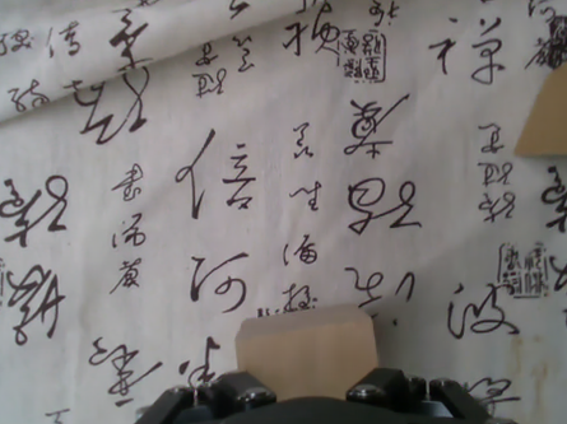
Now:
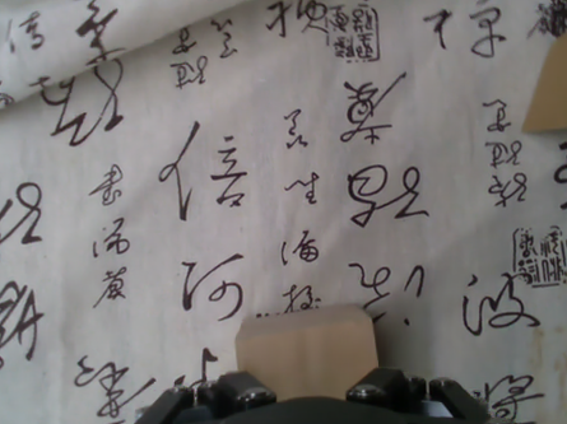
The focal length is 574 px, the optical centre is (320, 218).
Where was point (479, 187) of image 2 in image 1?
[470, 203]
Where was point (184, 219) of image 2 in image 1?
[195, 218]
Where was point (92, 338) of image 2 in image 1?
[107, 321]
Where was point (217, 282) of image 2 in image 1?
[223, 277]
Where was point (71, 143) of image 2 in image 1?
[98, 141]
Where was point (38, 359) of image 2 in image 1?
[58, 337]
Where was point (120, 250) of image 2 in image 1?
[136, 242]
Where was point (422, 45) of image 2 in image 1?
[426, 70]
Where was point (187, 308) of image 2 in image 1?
[195, 300]
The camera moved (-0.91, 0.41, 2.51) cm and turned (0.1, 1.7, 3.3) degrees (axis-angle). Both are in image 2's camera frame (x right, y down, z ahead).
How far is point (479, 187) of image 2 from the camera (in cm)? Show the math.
In image 1: (470, 203)
Lens distortion: small
Without the rotation = (470, 203) rotated by (-0.1, -1.7, -3.3) degrees = (451, 196)
Disparity in x = 451 - 479 = -28 px
Pixels from centre = 451 - 320 = 131 px
Depth = (focal length * move right - pixels from centre * move ahead) / disparity = (574 * (-0.91) - 131 * 2.51) / (-28) = (-522.34 - 328.81) / (-28) = -851.15 / (-28) = 30.4 cm
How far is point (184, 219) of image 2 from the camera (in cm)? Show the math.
In image 1: (195, 218)
Lens distortion: small
Without the rotation = (195, 218) rotated by (-0.1, -1.7, -3.3) degrees = (177, 227)
Disparity in y = 227 - 219 = 8 px, too small to triangulate
Depth by eye: about 29.8 cm
